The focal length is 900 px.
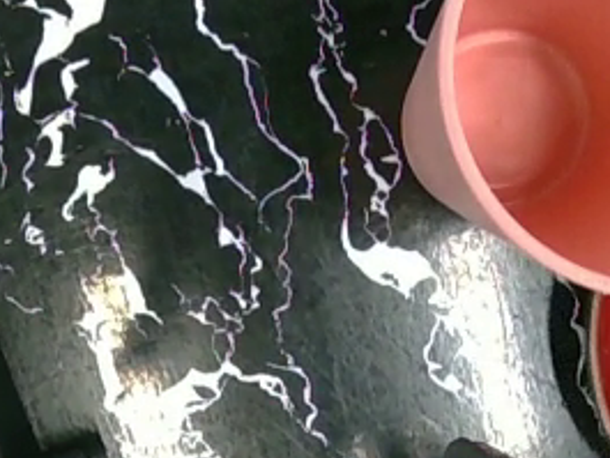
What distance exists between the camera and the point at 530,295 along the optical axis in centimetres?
30.4

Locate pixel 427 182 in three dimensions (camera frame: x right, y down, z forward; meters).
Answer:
(0.037, -0.013, 0.286)

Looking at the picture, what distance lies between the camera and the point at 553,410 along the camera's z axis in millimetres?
305

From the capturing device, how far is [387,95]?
30.0 centimetres

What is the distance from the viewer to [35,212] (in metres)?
0.29

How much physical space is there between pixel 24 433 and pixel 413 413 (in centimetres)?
13.2

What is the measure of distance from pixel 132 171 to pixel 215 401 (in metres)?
0.08

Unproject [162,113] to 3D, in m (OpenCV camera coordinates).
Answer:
(-0.047, -0.037, 0.296)

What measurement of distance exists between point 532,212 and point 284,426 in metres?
0.10

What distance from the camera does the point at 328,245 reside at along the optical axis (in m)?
0.30

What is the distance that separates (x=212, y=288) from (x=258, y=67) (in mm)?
73

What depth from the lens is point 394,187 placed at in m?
0.30

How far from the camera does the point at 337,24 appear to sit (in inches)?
11.75

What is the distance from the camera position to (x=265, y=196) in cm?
29.8

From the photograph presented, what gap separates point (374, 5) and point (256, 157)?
6.0 centimetres

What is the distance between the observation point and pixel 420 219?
0.30 meters

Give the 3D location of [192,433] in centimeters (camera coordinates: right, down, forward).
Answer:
(-3.8, 7.0, 29.9)

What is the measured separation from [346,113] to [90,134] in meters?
0.08
